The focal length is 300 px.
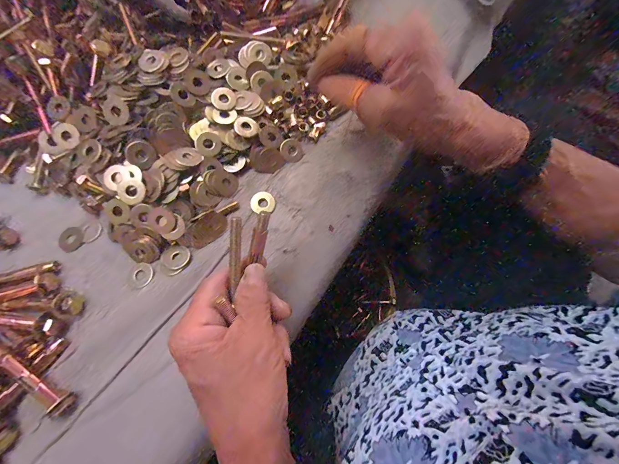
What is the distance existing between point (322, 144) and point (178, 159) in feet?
0.412

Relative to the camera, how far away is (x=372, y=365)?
0.293 meters

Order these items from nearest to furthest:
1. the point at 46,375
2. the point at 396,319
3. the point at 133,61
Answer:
the point at 46,375, the point at 133,61, the point at 396,319

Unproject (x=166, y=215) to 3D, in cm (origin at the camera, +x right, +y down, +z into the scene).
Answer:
(-11.5, -1.3, 23.7)

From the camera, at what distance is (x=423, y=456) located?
19.0 centimetres

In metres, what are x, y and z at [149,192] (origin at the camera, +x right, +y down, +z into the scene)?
(-0.126, -0.031, 0.233)

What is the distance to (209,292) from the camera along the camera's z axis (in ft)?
0.631

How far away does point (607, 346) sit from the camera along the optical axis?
0.198m

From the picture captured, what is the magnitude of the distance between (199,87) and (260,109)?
0.054m

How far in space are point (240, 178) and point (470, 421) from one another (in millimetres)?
244

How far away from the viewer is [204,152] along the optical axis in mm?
249

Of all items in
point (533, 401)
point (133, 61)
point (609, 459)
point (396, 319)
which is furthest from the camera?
point (396, 319)

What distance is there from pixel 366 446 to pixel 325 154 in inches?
9.34

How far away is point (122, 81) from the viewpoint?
0.238 metres

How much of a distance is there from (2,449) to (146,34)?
337 millimetres

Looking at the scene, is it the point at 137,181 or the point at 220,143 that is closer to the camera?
the point at 137,181

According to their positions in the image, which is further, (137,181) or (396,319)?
(396,319)

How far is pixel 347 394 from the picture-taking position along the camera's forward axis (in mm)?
296

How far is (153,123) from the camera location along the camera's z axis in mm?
240

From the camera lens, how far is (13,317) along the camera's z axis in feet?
0.707

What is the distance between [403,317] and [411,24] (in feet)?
1.058

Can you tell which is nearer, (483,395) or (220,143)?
(483,395)

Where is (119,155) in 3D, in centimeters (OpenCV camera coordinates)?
(-15.0, -6.1, 23.3)
